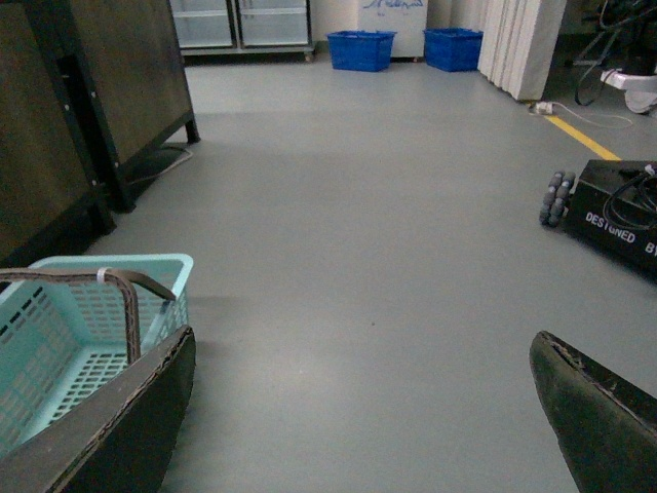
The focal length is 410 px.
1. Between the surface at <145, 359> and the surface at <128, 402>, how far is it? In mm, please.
About 12 mm
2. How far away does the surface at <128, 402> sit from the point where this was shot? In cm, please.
About 7.2 cm
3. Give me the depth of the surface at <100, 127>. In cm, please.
About 111.1 cm
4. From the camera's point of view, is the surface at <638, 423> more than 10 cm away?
No
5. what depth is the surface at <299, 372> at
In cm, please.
About 75.5 cm
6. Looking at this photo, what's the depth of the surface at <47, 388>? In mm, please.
About 697 mm
